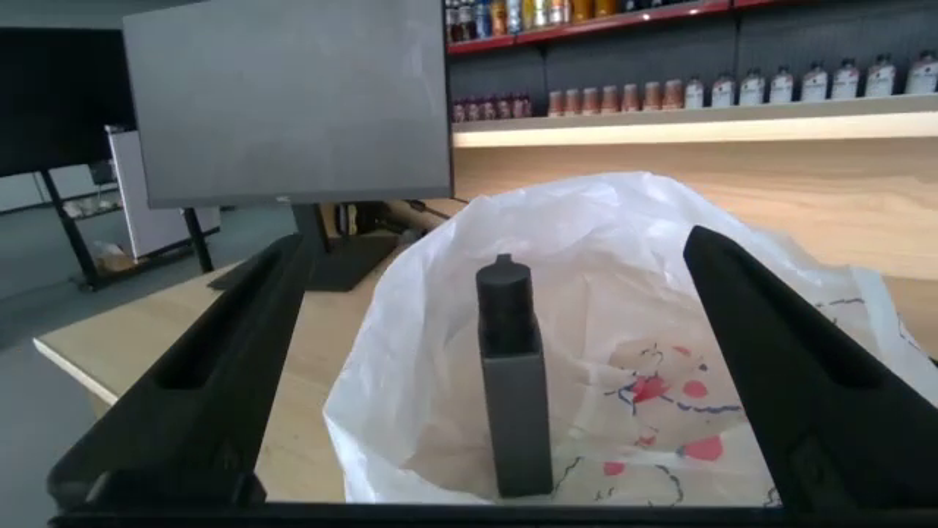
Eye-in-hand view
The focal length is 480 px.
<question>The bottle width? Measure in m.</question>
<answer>0.033</answer>
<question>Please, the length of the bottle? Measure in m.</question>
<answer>0.146</answer>
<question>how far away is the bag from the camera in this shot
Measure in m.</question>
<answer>0.340</answer>
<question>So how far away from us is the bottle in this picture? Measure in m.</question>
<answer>0.258</answer>
